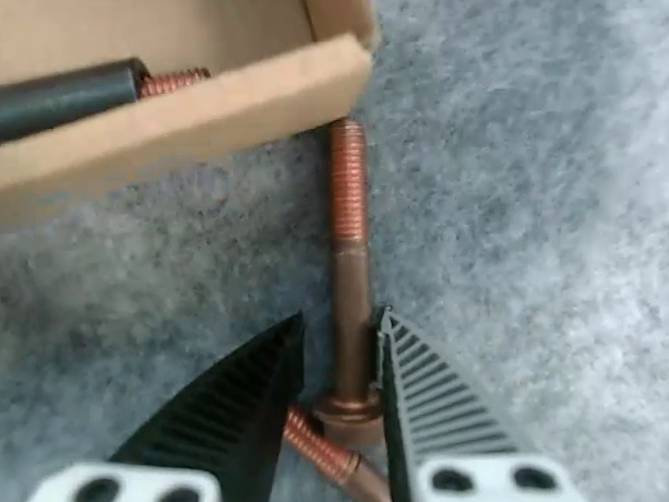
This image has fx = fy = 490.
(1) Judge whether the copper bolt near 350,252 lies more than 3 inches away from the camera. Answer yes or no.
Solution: yes
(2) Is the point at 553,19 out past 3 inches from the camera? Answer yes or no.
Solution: yes
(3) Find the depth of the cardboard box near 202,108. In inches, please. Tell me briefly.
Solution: Roughly 2.7 inches from the viewpoint.
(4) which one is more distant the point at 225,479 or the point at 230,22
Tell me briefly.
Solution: I think the point at 230,22.
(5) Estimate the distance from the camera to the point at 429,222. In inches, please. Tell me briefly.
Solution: Roughly 4.8 inches.
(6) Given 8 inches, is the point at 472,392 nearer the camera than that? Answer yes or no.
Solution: yes
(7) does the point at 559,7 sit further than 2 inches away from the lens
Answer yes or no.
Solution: yes
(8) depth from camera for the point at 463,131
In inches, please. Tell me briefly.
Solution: Depth: 4.7 inches.
